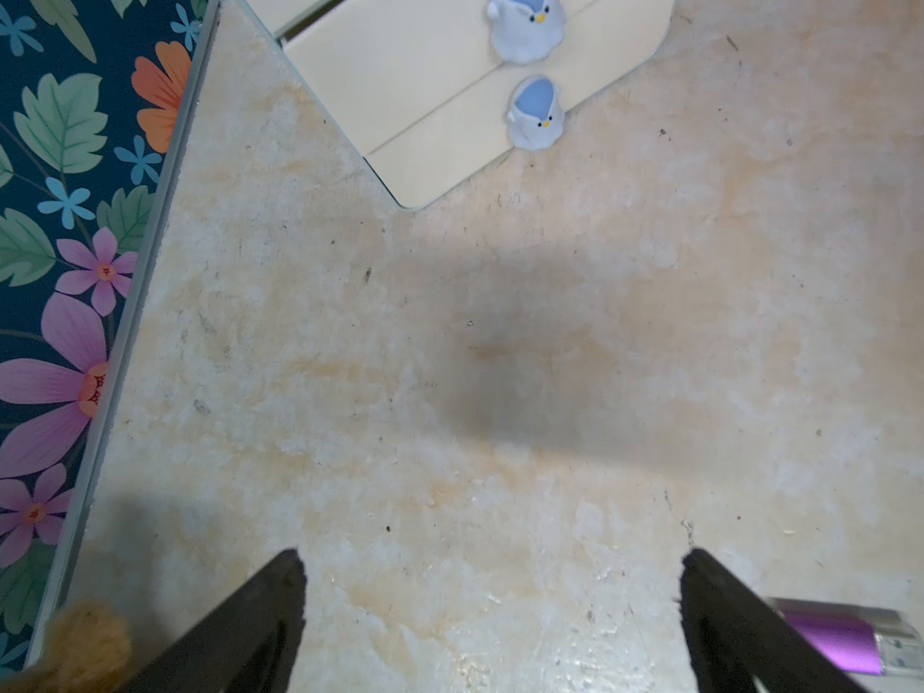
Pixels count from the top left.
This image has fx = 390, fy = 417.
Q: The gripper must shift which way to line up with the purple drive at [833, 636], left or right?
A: right
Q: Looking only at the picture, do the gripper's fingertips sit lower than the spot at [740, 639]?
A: no
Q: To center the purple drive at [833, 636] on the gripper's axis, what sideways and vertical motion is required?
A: right by 129 mm, then down by 76 mm
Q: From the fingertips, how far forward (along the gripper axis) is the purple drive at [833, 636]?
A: 25 mm
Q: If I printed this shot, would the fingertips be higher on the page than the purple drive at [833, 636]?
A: yes
